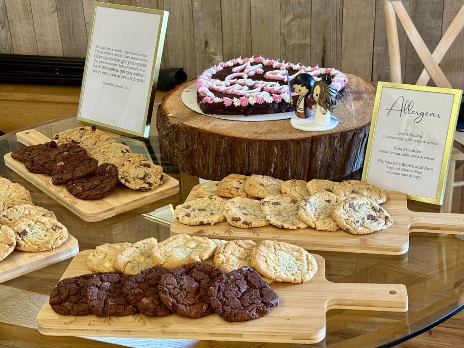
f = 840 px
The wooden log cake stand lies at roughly 1.3 meters from the camera.
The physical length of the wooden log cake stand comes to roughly 0.3 meters.
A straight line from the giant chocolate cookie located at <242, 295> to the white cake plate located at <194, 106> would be 0.5 meters long.
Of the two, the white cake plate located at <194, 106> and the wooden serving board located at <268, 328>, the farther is the white cake plate.
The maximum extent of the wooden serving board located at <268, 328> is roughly 0.4 meters.
